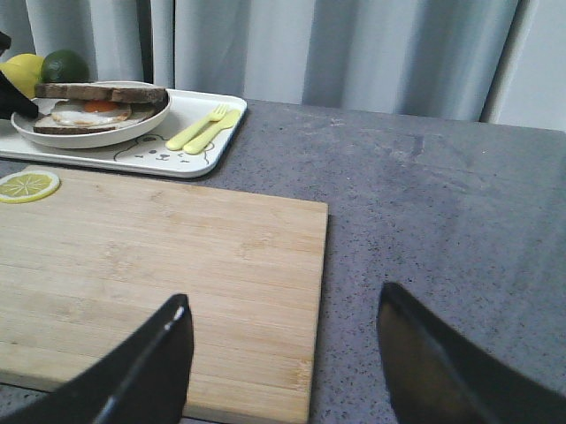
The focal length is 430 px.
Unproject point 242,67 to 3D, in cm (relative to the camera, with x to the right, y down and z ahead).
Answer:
(-6.5, -23.2, 75.3)

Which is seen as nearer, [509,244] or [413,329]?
[413,329]

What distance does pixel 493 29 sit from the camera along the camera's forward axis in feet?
2.154

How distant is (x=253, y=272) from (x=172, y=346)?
10.21 inches

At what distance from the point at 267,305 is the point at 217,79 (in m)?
0.542

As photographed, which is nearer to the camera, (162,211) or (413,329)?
(413,329)

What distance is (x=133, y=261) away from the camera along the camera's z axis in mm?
353

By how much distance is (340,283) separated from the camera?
366mm

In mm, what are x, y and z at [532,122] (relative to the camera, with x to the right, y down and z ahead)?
(404, -127, 703)

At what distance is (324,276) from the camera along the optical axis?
37.3cm

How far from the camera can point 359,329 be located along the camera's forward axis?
12.86 inches

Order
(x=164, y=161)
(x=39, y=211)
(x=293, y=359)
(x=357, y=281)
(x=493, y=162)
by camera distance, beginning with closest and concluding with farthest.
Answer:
(x=293, y=359) → (x=357, y=281) → (x=39, y=211) → (x=164, y=161) → (x=493, y=162)

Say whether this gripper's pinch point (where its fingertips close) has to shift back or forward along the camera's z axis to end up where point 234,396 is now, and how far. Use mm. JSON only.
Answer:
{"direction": "forward", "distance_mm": 143}

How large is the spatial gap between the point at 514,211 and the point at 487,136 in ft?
0.732

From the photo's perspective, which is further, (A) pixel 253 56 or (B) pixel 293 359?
(A) pixel 253 56

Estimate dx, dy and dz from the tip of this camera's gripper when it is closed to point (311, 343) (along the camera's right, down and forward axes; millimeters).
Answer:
(18, 64, 179)

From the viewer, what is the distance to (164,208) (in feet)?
1.375

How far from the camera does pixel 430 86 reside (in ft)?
2.374

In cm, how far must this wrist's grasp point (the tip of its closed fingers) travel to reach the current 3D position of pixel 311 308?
21.2

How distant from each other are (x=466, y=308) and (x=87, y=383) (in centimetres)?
33.9

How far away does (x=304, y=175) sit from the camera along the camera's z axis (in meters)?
0.527

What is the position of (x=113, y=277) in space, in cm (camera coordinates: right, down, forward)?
(-12.8, 5.8, 33.6)

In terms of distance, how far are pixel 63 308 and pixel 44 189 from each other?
6.64 inches

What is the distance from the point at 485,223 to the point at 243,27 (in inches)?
19.21

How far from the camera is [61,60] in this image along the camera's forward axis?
648 millimetres

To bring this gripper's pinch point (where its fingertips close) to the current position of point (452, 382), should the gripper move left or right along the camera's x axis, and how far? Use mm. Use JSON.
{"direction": "right", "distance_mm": 24}

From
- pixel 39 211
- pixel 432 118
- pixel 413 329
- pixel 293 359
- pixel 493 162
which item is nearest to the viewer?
pixel 413 329
